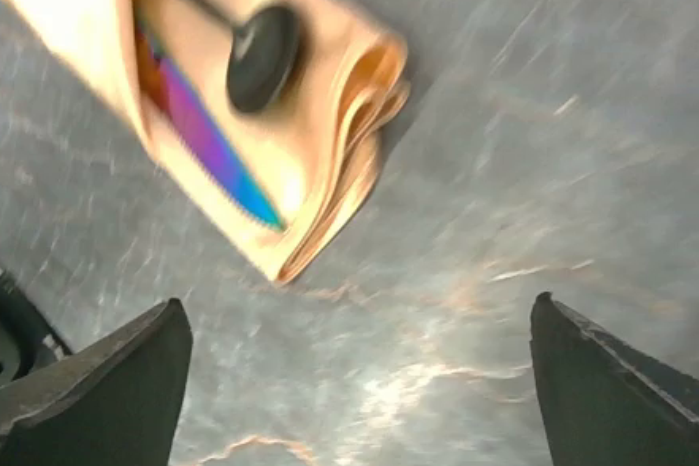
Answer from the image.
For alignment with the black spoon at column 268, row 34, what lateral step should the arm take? 0.037 meters to the left.
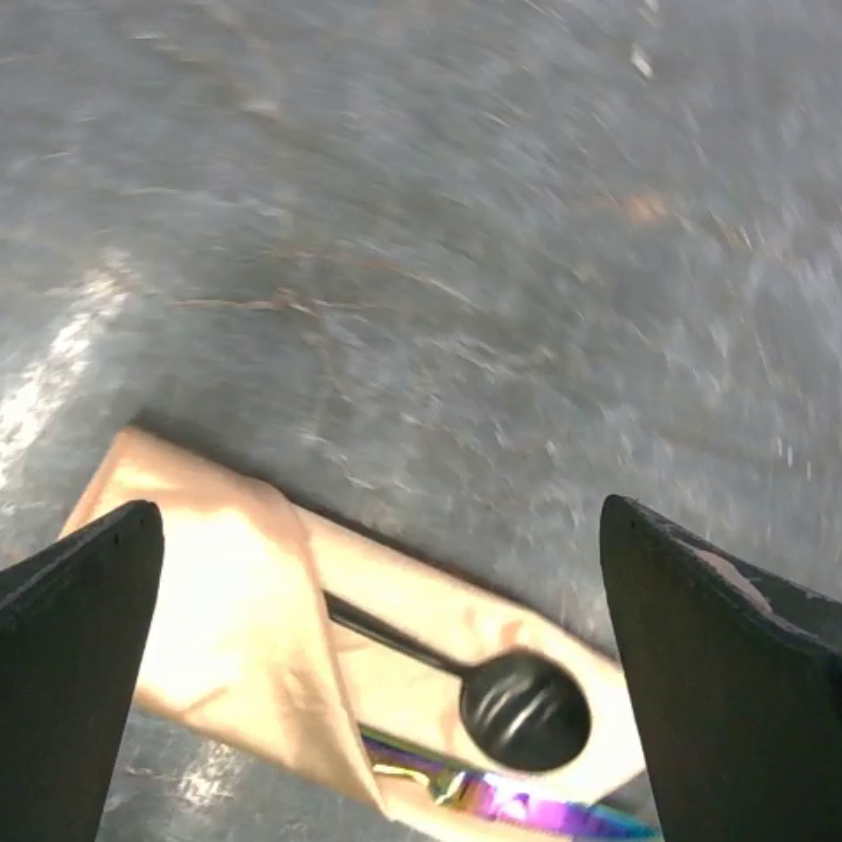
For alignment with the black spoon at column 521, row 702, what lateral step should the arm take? 0.056 meters to the right.
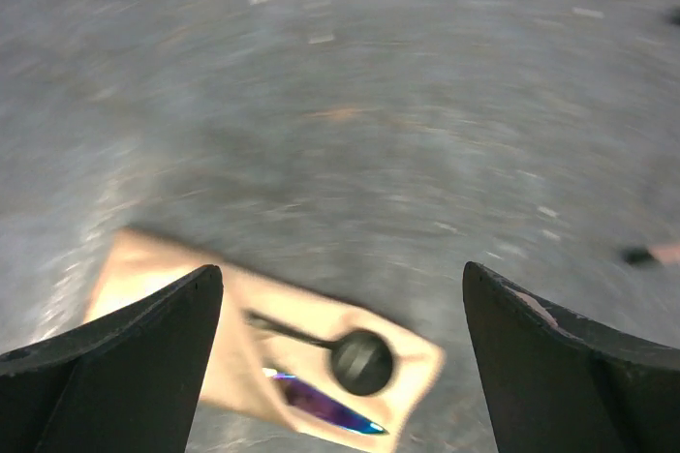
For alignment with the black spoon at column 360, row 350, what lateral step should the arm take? 0.013 meters to the right.
